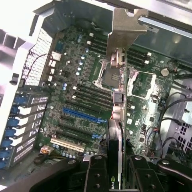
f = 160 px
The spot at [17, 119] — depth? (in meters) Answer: ~0.294 m
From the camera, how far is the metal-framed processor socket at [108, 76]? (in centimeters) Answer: ~39.3 cm
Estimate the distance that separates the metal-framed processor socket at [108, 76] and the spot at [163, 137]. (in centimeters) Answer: ~21.7 cm
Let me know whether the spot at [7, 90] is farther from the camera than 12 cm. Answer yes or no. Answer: yes
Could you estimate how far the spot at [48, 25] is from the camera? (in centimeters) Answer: ~29.9 cm
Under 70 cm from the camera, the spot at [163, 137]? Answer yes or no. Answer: yes
